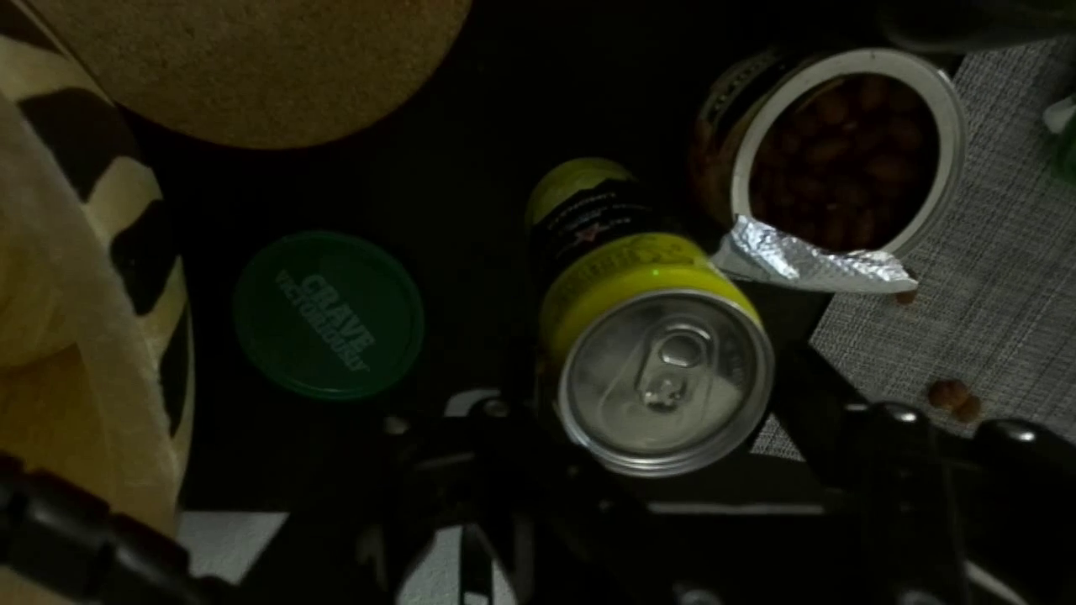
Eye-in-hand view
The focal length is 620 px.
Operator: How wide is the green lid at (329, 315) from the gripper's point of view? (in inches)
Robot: Something like 3.5 inches.
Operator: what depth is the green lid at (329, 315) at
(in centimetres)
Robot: I'd estimate 29.0 centimetres.
